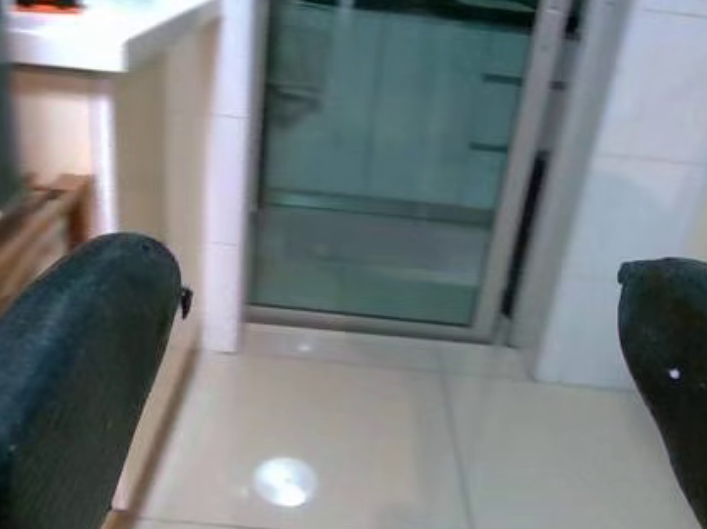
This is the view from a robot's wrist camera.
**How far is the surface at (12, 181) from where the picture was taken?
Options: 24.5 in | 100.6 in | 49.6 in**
24.5 in

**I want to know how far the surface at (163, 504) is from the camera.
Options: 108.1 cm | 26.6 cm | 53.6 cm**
108.1 cm

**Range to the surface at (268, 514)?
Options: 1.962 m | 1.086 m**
1.086 m

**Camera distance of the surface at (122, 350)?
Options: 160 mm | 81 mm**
81 mm

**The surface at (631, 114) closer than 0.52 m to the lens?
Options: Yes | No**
No

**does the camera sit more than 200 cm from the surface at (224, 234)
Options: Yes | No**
No

